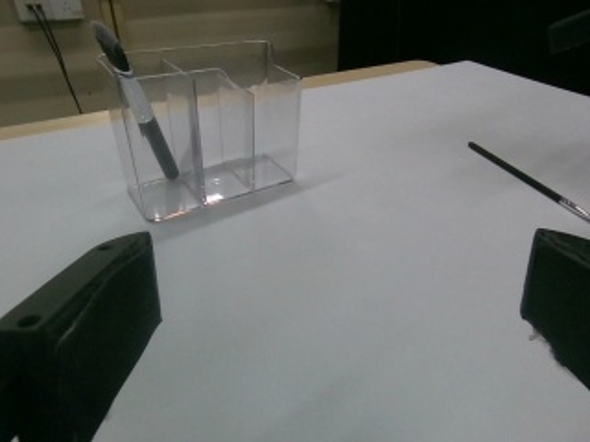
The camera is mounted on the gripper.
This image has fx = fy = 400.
The depth at pixel (201, 262) is 25.3 centimeters.
From the viewpoint of this photo, pixel (144, 21) is 138.4 centimeters away.
In the comparison between pixel (495, 288) and pixel (450, 91), the closer to the camera is pixel (495, 288).
Of pixel (264, 150) and pixel (474, 21), the camera is closer to pixel (264, 150).
From the lens, pixel (266, 212) is about 30.0 centimeters away.
The vector from pixel (266, 212) to pixel (144, 21) has a length of 137.9 centimeters.
